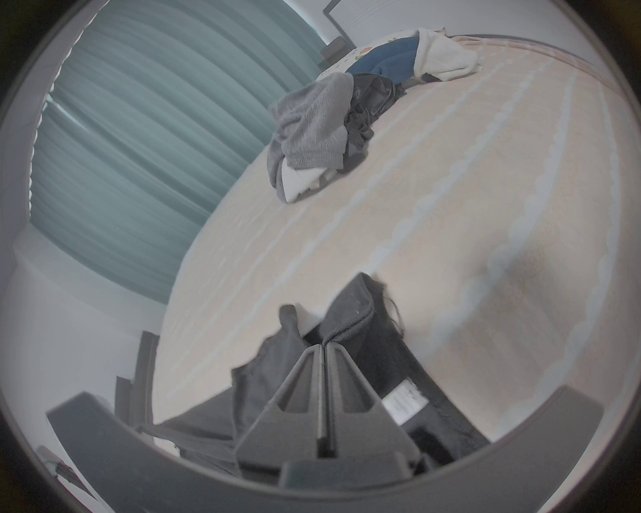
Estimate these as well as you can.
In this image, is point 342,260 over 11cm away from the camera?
Yes
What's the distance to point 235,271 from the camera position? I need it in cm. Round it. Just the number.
33
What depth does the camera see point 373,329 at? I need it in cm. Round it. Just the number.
11
